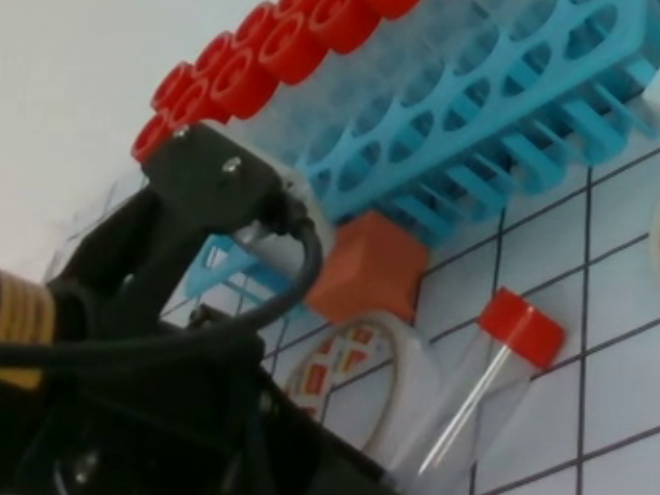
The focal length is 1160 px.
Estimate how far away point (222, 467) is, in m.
0.30
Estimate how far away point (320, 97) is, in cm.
44.0
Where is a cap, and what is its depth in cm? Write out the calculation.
Location: (512, 320)
Edges: (489, 305), (557, 352)
Apparent span = √((557 - 489)² + (352 - 305)²) = 83 px
Actual span ≈ 2.6 cm
Depth = focal length · actual span / apparent span = 1160 · 2.6 / 83 = 36.3 cm
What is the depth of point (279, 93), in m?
0.44
